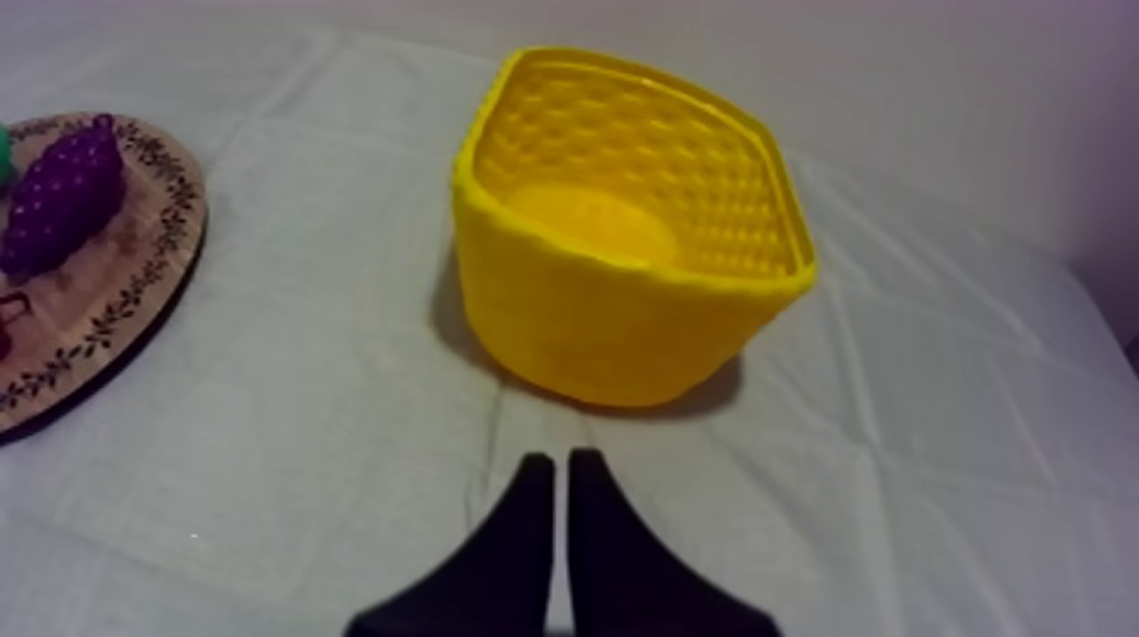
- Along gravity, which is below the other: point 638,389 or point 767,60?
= point 638,389
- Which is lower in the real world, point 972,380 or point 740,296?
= point 972,380
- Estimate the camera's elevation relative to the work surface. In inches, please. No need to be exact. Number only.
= 11
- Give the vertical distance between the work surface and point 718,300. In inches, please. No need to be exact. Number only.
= 4
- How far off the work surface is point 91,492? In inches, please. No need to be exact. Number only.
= 0
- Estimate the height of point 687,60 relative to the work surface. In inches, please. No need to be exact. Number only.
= 2
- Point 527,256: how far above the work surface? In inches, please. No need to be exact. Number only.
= 4
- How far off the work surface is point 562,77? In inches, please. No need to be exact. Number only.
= 3
